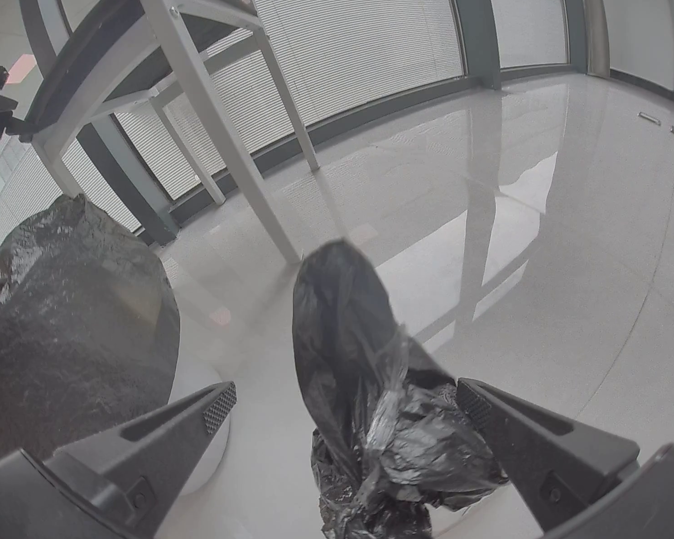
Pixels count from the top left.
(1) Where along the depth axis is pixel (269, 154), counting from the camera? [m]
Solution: 0.71 m, roughly.
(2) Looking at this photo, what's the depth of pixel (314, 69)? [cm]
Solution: Somewhere near 67 cm.
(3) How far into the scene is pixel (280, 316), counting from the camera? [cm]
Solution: 29 cm from the camera.
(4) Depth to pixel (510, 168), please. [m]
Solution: Roughly 0.34 m.
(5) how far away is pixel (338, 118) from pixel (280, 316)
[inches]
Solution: Looks like 29 in.
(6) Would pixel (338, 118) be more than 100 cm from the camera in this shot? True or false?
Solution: false
